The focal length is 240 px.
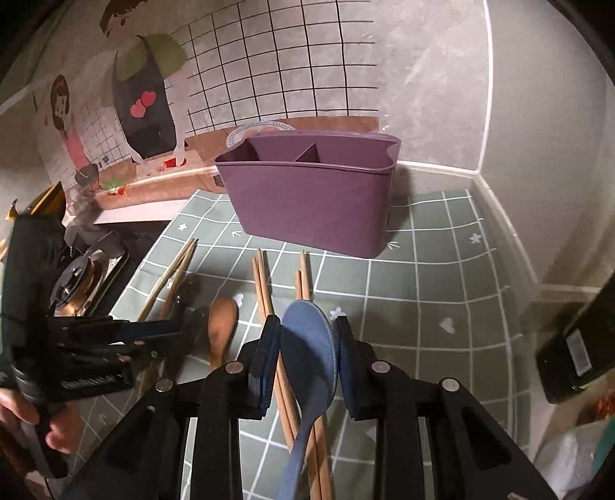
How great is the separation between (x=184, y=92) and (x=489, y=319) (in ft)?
1.562

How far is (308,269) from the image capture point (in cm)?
24.3

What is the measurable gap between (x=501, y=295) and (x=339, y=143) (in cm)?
22.4

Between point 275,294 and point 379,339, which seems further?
point 275,294

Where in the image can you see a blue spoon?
(308, 339)

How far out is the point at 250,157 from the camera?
27.5cm

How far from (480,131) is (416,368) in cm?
28.9

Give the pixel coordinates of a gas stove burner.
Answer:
(77, 277)

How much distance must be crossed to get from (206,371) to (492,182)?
371 mm

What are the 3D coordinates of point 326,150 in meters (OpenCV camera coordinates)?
(0.023, -0.124, 0.244)

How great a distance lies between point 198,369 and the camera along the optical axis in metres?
0.179

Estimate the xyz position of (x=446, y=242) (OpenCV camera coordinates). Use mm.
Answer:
(155, -21, 230)

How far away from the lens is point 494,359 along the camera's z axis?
13.6cm

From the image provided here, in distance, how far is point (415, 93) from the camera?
0.207 metres

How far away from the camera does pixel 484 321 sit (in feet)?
0.524

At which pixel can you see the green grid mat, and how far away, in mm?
(423, 269), 219 mm

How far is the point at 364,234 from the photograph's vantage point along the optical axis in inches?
8.66

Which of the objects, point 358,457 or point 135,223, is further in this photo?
point 135,223

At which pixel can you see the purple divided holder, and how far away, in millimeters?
(311, 200), 214 millimeters

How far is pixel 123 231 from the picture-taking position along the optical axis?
1.203ft

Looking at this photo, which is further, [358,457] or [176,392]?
[358,457]
